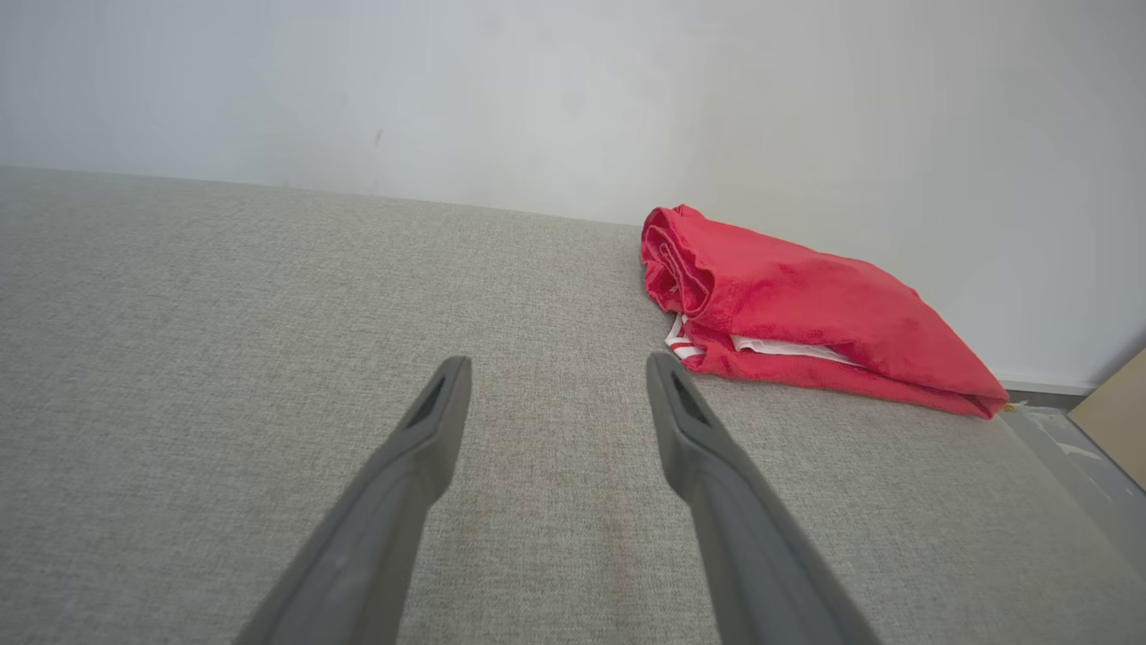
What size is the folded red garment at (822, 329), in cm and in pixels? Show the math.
True size ~ 22.2 cm
Edge pixels: (645, 274), (1001, 386)
Apparent size = sqrt((1001 - 645)**2 + (386 - 274)**2) = 373 px
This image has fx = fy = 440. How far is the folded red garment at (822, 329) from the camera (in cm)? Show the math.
Depth = focal length * true size / apparent size = 440 * 22.2 / 373 = 26.2 cm
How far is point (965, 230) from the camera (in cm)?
56.3
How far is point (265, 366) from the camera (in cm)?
19.0
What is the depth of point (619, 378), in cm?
22.0
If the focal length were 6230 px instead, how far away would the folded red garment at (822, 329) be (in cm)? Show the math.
Depth = focal length * true size / apparent size = 6230 * 22.2 / 373 = 370.8 cm
